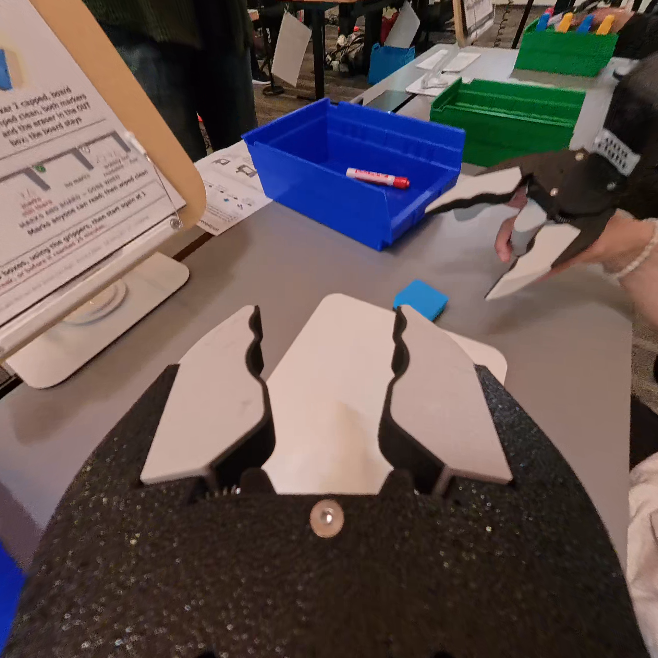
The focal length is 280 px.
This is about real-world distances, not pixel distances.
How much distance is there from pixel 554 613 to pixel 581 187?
33.3 centimetres

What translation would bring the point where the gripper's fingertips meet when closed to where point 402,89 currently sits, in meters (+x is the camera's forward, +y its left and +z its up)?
(0.820, -0.256, 0.826)

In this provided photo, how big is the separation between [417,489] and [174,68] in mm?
971

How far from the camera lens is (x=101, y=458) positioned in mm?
62

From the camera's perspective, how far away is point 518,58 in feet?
3.353

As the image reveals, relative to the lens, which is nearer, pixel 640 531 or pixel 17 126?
pixel 17 126

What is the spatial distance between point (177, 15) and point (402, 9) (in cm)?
362.1

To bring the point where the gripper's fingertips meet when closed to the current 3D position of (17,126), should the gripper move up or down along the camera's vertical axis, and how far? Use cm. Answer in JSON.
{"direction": "up", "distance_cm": 15.9}

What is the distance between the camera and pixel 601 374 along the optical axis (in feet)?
0.973

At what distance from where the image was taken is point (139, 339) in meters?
0.350

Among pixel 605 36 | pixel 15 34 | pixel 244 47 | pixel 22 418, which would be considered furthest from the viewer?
pixel 605 36

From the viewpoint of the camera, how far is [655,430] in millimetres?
336

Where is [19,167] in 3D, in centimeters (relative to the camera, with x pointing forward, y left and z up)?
(23.3, 26.2, 13.6)

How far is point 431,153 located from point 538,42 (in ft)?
3.384

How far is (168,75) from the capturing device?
0.655 m

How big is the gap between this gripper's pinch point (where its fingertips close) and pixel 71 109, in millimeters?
324

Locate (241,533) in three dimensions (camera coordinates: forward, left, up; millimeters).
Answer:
(47, 15, -35)

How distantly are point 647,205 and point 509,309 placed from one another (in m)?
0.577

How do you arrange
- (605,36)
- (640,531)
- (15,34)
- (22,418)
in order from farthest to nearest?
(605,36) > (22,418) > (640,531) > (15,34)

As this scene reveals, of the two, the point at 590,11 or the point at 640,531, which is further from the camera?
the point at 590,11

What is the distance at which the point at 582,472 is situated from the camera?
24.5 centimetres

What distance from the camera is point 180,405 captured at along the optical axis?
7.5 cm

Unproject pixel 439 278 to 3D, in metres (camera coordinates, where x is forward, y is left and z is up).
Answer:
(0.388, -0.155, 0.071)

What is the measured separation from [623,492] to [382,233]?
36.0cm

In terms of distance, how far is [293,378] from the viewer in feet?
1.014

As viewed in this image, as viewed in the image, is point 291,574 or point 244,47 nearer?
point 291,574

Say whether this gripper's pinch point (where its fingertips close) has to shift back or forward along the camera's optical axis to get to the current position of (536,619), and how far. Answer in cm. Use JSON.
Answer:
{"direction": "back", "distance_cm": 10.5}
